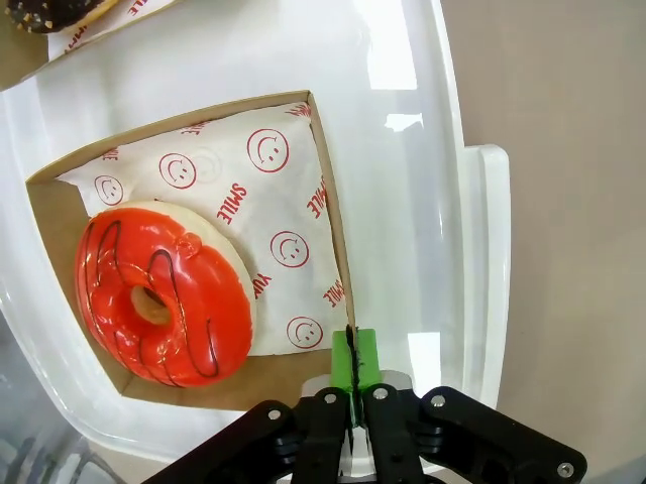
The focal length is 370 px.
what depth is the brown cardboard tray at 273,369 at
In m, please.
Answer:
0.179 m
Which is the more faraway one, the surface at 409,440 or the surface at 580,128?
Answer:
The surface at 580,128
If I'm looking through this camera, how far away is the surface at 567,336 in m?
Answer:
0.172 m
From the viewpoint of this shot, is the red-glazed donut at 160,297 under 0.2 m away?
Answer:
Yes
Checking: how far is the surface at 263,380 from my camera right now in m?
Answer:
0.175 m
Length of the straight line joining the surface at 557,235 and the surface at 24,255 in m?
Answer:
0.309 m
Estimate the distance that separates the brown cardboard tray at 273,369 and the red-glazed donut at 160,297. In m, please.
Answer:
0.070 m
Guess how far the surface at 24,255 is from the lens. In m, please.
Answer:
0.182 m
